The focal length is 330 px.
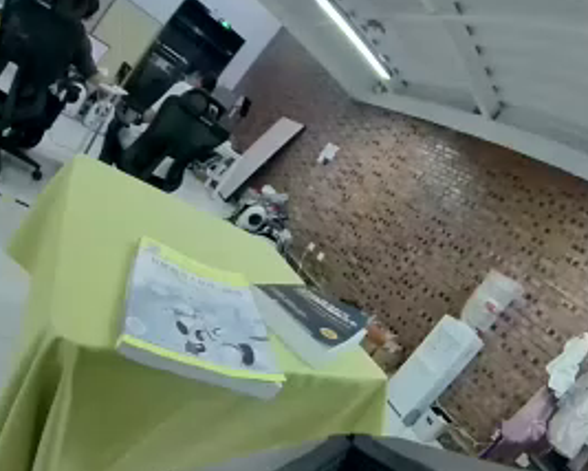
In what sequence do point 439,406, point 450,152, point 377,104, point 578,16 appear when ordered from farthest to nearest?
point 377,104 → point 450,152 → point 439,406 → point 578,16

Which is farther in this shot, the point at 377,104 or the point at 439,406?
the point at 377,104

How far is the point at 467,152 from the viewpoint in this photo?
321.8 centimetres

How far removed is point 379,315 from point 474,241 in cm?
114.9

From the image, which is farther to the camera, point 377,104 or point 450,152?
point 377,104

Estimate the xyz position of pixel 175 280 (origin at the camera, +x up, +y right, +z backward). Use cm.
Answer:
(-6.1, -16.9, -46.3)

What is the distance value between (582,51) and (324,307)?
2741mm

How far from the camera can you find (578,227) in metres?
2.172

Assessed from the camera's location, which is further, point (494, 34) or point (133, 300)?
point (494, 34)

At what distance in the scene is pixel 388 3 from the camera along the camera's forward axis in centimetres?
304.0

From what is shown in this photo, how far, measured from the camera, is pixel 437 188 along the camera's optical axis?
3290 millimetres

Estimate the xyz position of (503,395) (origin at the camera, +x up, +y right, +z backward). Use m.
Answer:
(-1.205, 1.580, -2.042)

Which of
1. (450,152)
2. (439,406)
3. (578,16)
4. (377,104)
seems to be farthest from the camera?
(377,104)

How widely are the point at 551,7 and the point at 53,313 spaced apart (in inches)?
115.53

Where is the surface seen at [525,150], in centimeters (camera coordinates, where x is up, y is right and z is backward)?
(89.0, 221.3, -276.8)

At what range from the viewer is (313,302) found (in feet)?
2.234

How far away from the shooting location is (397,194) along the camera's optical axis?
359.9cm

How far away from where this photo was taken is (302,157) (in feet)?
16.730

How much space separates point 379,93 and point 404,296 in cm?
314.2

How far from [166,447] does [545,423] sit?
7.368 ft

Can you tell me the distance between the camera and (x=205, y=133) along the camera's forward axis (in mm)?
2116

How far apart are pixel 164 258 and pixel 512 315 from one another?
2690 mm

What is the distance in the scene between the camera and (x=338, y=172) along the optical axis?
4417 mm
